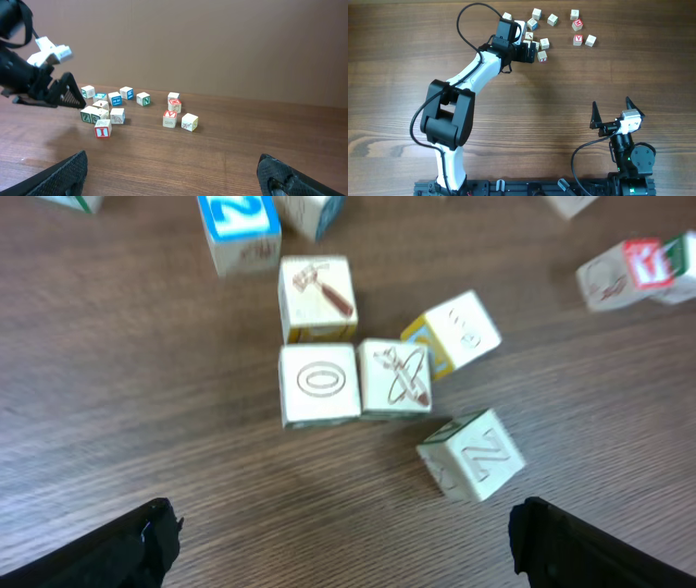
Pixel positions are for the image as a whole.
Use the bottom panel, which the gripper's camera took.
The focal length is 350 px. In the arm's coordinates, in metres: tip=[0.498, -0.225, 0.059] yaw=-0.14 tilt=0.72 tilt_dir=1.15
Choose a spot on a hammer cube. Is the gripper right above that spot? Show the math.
Hammer cube: at (317, 297)
Spot straight below the gripper: (309, 500)
Offset right in the picture ≈ -0.004 m
Offset up in the picture ≈ 0.086 m
Picture right, in the arm's axes = (cos(yaw), sin(yaw)) = (cos(-0.14), sin(-0.14)) = (0.990, -0.140)
Picture up, in the arm's axes = (-sin(yaw), cos(yaw)) = (0.140, 0.990)
Move = offset right * picture right + offset up * picture up = -0.004 * (0.990, -0.140) + 0.086 * (0.140, 0.990) = (0.008, 0.086) m
New position = tip + move = (0.498, -0.225) + (0.008, 0.086) = (0.506, -0.139) m
Length of the move = sqrt(0.008^2 + 0.086^2) = 0.086 m
Lined up (within 0.02 m)? 0.086 >= 0.02, so no
